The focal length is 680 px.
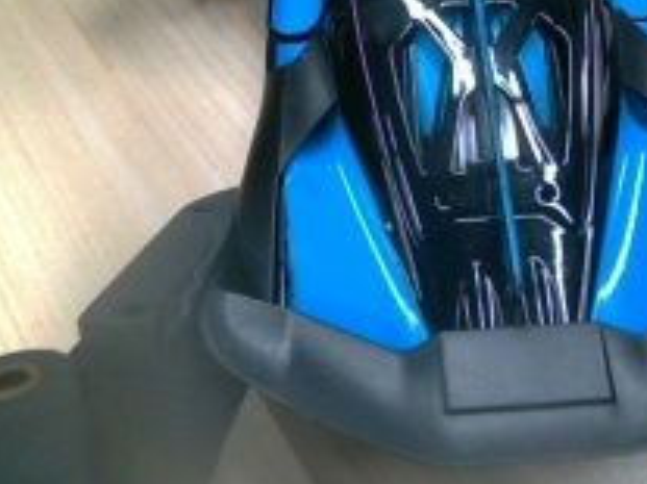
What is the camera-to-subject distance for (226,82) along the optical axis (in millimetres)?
132

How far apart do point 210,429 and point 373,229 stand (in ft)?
0.095

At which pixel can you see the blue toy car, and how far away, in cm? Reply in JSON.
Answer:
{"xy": [489, 110], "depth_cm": 8.5}

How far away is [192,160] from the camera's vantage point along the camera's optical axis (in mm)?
126

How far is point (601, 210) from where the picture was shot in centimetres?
8.0

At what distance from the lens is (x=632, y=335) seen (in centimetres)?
7.0

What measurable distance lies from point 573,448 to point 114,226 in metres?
0.085

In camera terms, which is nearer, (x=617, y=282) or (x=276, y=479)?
(x=617, y=282)

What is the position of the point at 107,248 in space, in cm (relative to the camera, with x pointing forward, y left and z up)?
(12.1, 3.5, -0.1)

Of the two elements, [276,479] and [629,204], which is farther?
[276,479]

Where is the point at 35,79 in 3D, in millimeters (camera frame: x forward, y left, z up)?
(140, 55, 32)

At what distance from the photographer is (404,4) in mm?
92

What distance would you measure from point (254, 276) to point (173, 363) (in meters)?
0.011

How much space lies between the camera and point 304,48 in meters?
0.099

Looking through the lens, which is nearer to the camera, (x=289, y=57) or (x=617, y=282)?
(x=617, y=282)

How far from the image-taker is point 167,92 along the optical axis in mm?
134

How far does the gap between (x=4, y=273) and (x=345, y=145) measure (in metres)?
0.065

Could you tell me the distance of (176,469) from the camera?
73mm
